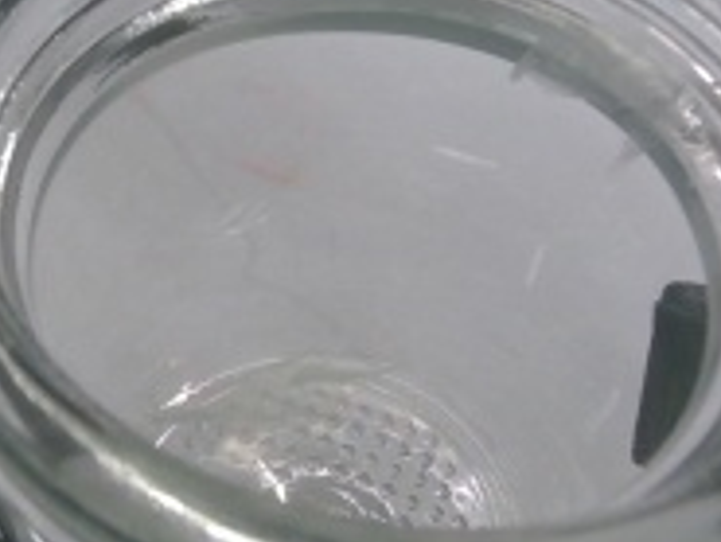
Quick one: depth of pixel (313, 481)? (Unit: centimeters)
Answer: 16.7 centimeters
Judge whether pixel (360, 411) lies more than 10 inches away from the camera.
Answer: no
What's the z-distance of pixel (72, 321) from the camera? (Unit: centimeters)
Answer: 19.0 centimeters
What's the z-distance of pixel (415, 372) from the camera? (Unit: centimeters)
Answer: 19.2 centimeters
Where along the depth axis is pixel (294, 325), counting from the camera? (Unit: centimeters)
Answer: 19.6 centimeters
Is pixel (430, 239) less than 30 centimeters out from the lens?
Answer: yes
